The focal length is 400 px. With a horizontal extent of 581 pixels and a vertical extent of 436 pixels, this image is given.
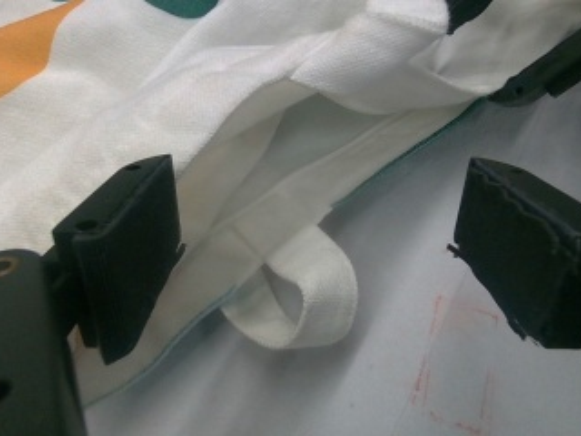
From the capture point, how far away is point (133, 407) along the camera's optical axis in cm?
13.9

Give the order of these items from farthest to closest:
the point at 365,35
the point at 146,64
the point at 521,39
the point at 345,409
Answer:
the point at 521,39, the point at 146,64, the point at 345,409, the point at 365,35

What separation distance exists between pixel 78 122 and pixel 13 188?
0.119ft

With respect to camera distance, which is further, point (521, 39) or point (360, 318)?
point (521, 39)

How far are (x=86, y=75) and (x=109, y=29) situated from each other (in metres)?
0.021

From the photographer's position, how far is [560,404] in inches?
5.41

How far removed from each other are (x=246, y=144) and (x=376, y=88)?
0.175 feet

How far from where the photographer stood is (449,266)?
164 millimetres

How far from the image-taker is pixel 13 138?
163 mm

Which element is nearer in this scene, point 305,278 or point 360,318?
point 305,278

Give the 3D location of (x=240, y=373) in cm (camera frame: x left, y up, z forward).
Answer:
(1.8, -5.7, 14.4)

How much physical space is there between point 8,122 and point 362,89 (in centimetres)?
14.5

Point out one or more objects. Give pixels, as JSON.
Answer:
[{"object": "looped webbing strap", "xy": [307, 295]}]

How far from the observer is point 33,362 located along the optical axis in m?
0.054

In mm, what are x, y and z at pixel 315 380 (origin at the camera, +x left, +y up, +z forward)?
(-9, -59, 143)

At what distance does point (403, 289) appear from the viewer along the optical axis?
0.159m

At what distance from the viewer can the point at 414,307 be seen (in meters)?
0.155

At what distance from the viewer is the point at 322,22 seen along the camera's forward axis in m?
0.152
